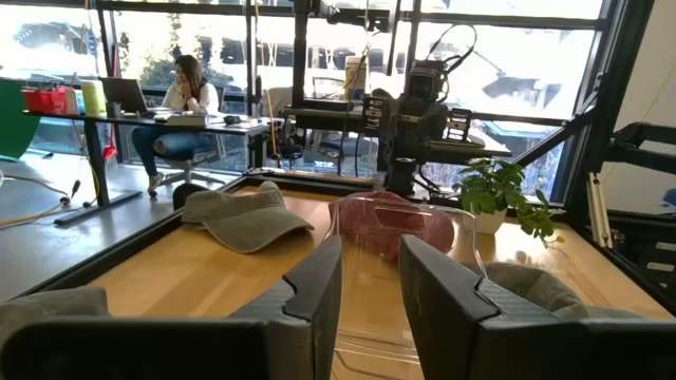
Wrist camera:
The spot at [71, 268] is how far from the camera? around 40 cm
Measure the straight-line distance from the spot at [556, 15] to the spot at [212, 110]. around 311 cm
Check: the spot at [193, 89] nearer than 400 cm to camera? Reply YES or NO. YES
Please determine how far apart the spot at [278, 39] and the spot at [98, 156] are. around 189 cm
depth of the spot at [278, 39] around 332 cm
